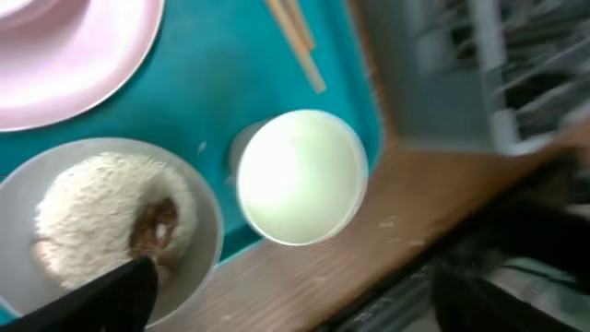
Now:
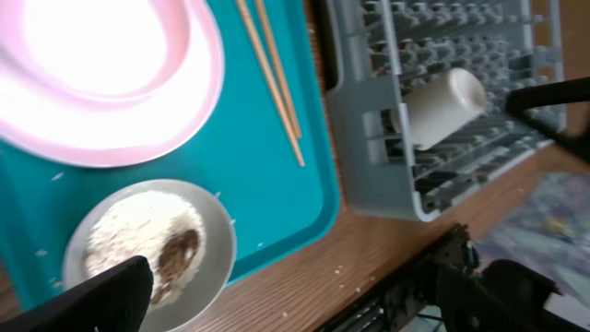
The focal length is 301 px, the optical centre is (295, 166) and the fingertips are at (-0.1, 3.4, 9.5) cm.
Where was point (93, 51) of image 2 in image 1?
out of view
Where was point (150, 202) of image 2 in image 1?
[107, 167]
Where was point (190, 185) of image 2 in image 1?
[145, 144]
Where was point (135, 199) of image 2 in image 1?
[86, 166]
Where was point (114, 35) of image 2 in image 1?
out of view
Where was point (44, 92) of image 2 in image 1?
out of view
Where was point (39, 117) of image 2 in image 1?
out of view
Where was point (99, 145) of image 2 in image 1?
[12, 101]
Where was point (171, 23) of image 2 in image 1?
out of view
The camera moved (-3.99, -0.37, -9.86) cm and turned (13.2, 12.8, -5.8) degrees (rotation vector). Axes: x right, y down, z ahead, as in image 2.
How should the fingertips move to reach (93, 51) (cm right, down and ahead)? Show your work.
Same point in image 1: out of view, so can't triangulate
Depth by eye ≈ 23.1 cm
Right of the camera ≈ -15.8 cm
Down from the camera ≈ -9.0 cm
From the fingertips = (right, down, depth) − fingertips = (-15.8, -9.0, 23.1) − (-0.1, 3.4, 9.5) = (-15.7, -12.4, 13.6) cm
Between the fingers? no
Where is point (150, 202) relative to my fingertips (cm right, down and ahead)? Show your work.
Same point in image 1: (107, 167)
Lens distortion: small
Corrected for the turn = (107, 167) rotated by (-13.2, -12.8, 5.8) degrees = (-13, 218)
Parallax in x = -13 − 150 = -163 px
Pixels from centre = -13 − 295 = -308 px
Depth = (focal length × move right − pixels from centre × move ahead) / parallax = (301 × (-3.99) − (-308) × (-9.86)) / (-163) = (-1200.99 − 3036.88) / (-163) = -4237.87 / (-163) = 26.0 cm
Right of the camera = (x − centre x) × depth / focal length = (150 − 295) × 26.0 / 301 = -12.5 cm
Down from the camera = (y − centre y) × depth / focal length = (202 − 166) × 26.0 / 301 = 3.1 cm
From the fingertips = (right, down, depth) − fingertips = (-12.5, 3.1, 26.0) − (-0.1, 3.4, 9.5) = (-12.4, -0.3, 16.5) cm
Between the fingers? no
